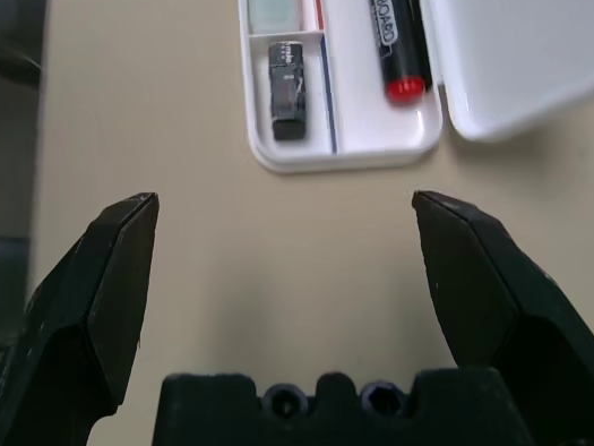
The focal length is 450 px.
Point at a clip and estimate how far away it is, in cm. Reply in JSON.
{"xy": [286, 94], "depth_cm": 20.5}
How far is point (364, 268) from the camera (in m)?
0.196
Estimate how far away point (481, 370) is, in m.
0.064
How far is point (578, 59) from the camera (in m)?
0.147
